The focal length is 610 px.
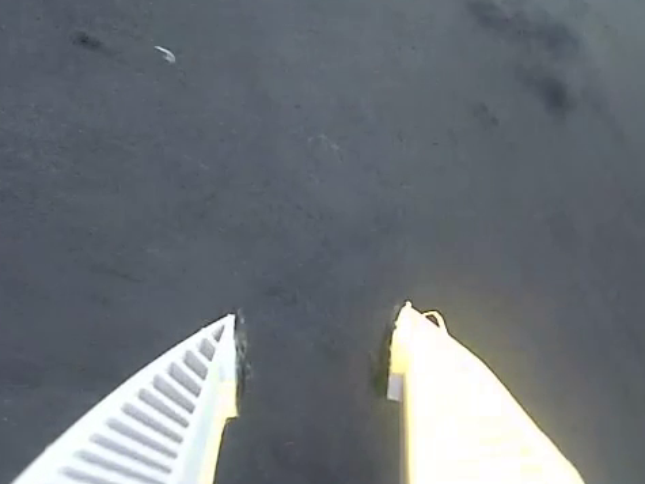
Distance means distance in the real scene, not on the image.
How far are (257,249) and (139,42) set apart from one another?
0.307 ft

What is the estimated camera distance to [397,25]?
0.957 ft

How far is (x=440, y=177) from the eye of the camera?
28.1 cm

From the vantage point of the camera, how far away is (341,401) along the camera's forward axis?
23.9 centimetres

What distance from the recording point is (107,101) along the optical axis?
0.770 feet

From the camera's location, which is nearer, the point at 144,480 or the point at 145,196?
the point at 144,480

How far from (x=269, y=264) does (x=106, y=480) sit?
0.16 m

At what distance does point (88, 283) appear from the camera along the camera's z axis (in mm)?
218

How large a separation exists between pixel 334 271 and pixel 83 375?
10.1 cm

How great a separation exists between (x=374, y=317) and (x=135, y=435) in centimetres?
16.5

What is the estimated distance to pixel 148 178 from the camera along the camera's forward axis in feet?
0.77

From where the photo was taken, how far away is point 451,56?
30.1 centimetres

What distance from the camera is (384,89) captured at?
0.919 ft

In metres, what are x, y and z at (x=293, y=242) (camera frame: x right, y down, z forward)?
(-0.011, 0.000, 0.246)

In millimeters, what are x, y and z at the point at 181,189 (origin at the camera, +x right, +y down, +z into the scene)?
(-54, -20, 236)

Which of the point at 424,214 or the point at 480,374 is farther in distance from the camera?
the point at 424,214

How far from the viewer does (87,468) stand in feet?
0.29

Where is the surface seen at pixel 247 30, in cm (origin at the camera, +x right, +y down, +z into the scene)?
(-3.2, -9.0, 26.2)

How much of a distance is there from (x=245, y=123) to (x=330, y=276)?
2.83 inches

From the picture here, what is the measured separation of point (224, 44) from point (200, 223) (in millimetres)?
78

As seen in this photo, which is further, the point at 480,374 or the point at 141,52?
the point at 141,52
